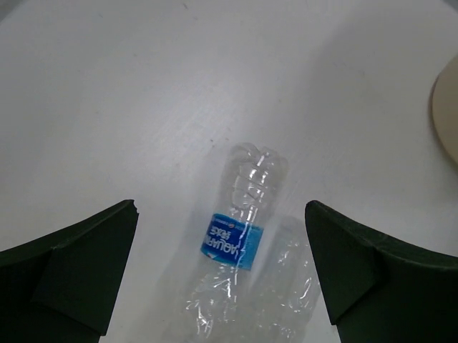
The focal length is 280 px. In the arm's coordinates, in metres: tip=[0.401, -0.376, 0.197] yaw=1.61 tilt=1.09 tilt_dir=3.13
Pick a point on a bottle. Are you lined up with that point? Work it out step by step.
Bottle: at (255, 173)
Going straight down, the gripper lands at: (214, 218)
Offset right in the picture ~ 0.049 m
Offset up in the picture ~ 0.055 m
Picture right, in the arm's axes = (cos(yaw), sin(yaw)) = (cos(1.61), sin(1.61)) = (-0.039, 0.999)
Picture up, in the arm's axes = (-sin(yaw), cos(yaw)) = (-0.999, -0.039)
Move = offset right * picture right + offset up * picture up = 0.049 * (-0.039, 0.999) + 0.055 * (-0.999, -0.039) = (-0.057, 0.047) m
Target = tip + move = (0.401, -0.376) + (-0.057, 0.047) = (0.344, -0.329) m
Distance to move = sqrt((-0.057)**2 + 0.047**2) = 0.074 m
Lined up (within 0.02 m)? 0.074 >= 0.02, so no
